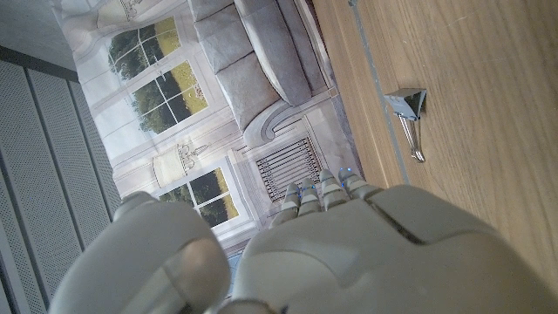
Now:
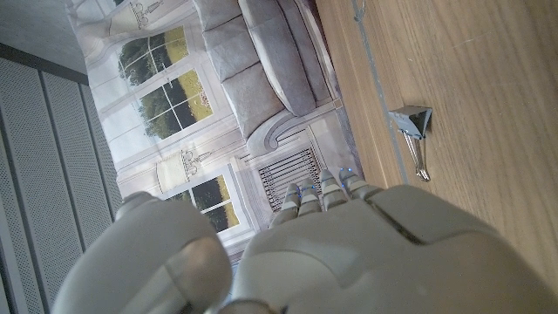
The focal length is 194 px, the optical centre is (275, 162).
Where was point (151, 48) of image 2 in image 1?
[141, 40]
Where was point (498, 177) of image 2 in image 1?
[489, 152]
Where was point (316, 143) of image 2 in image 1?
[312, 132]
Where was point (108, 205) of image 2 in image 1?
[105, 203]
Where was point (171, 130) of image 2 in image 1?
[166, 124]
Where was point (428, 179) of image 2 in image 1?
[423, 160]
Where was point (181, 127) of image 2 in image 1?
[176, 121]
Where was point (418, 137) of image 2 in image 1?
[413, 118]
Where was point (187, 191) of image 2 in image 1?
[185, 185]
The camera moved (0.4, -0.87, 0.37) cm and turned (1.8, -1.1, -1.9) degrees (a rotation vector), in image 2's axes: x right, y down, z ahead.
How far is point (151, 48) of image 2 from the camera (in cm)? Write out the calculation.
Match in image 1: (141, 40)
Lens distortion: small, but non-square pixels can throw off triangulation
Depth by eye ≈ 70.6 cm
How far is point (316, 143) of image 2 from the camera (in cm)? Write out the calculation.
Match in image 1: (312, 132)
Lens distortion: small
Without the rotation = (312, 132) rotated by (-1.8, 1.1, 1.9) degrees = (317, 139)
Shift in y = 139 - 143 = -4 px, too small to triangulate
Depth by eye ≈ 64.8 cm
